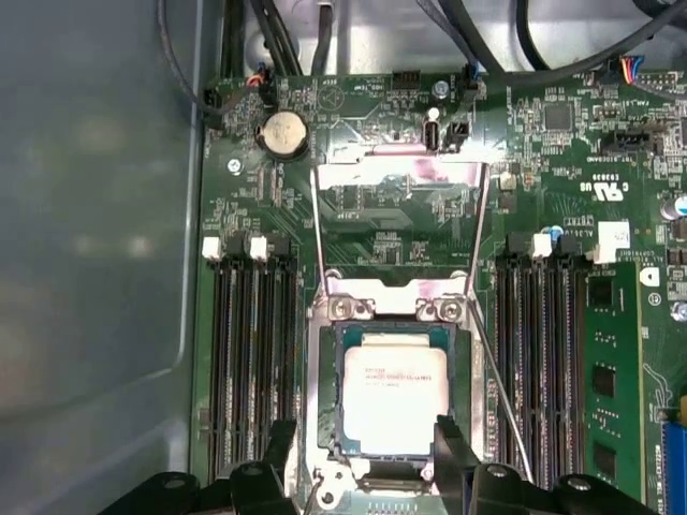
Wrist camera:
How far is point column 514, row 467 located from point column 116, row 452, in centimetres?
15.3 centimetres
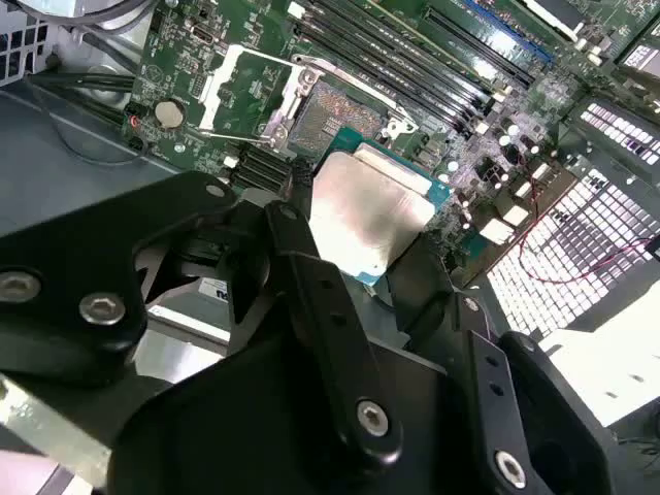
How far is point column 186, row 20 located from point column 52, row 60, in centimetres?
11.1 centimetres
